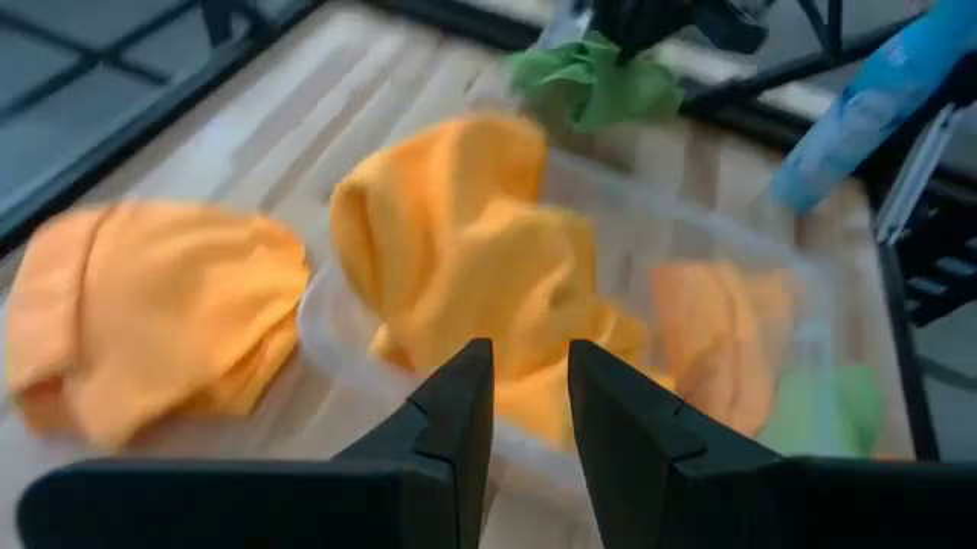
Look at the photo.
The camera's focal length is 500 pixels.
**Question:** Forward distance along the gripper's pointing direction, fingertips to the orange cloth at <157, 288>, in inches? A rough figure will do.
**Answer:** 9 in

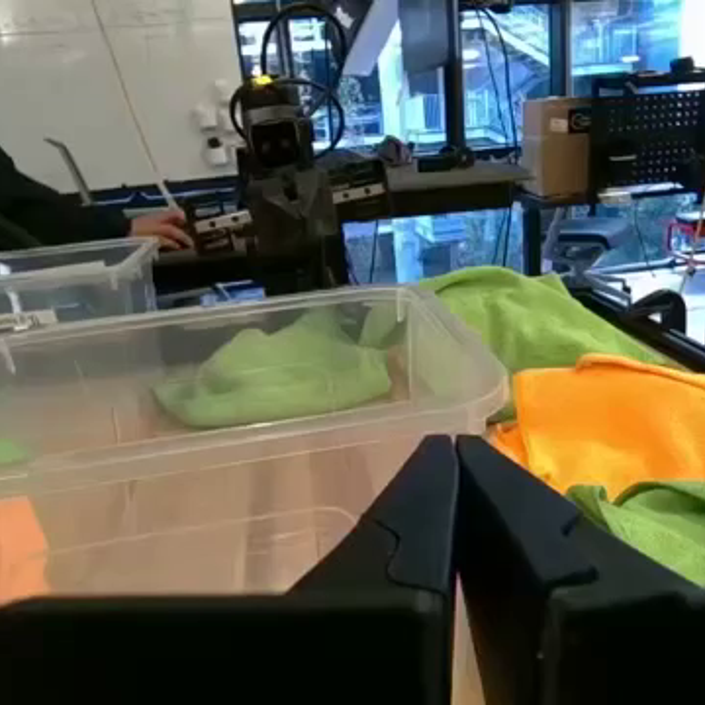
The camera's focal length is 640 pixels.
**Question:** Forward distance along the gripper's pointing direction, fingertips to the green towel at <294, 373>, in inches? A rough figure will do.
**Answer:** 11 in

